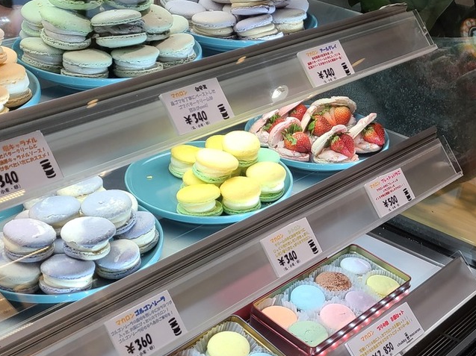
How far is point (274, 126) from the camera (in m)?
1.194
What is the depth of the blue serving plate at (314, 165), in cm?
125.3
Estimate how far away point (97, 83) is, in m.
0.970
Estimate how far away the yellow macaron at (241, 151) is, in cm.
110.7
